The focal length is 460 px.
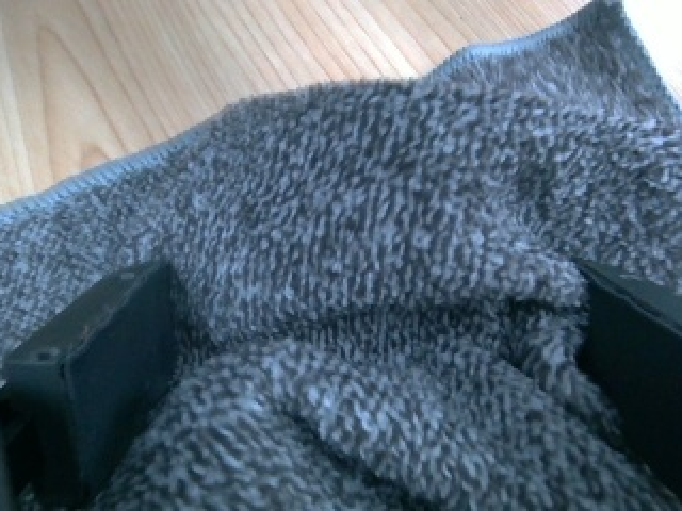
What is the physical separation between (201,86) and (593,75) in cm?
12.5

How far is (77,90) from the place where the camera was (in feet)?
0.430

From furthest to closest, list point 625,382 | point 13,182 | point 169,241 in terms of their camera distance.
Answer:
point 13,182 > point 169,241 > point 625,382

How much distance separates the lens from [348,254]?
8.4 centimetres

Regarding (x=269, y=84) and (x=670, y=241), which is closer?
(x=670, y=241)

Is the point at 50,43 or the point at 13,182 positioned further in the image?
the point at 50,43

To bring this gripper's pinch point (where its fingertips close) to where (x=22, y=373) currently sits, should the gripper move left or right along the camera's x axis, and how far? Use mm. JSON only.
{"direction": "left", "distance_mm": 46}

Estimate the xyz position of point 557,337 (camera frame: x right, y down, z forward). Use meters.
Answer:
(0.037, 0.014, 0.081)

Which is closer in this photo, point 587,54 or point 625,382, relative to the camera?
point 625,382

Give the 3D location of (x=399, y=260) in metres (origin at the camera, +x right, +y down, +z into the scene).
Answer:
(0.010, 0.001, 0.082)

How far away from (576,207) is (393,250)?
44 millimetres

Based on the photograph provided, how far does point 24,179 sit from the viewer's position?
11.6cm

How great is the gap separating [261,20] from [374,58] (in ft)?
0.133

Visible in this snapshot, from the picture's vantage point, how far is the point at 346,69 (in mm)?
149

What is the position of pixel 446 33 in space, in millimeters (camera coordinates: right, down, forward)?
(37, -78, 163)

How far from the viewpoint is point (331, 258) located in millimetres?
84

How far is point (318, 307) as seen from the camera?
3.28 inches

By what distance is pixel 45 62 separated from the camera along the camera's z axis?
13.4 cm

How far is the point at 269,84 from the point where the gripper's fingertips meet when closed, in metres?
0.073

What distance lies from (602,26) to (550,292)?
0.131 meters

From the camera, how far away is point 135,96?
133mm

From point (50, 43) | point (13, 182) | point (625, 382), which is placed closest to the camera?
point (625, 382)

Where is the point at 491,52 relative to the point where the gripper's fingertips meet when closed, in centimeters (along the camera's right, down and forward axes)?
(4.4, -7.6, 4.1)

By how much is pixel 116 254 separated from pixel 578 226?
3.86 inches

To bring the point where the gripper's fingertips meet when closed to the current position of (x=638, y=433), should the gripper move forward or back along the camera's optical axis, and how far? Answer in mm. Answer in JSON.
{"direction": "back", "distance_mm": 41}

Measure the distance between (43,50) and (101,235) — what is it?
7.8 cm

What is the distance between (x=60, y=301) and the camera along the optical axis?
94 millimetres
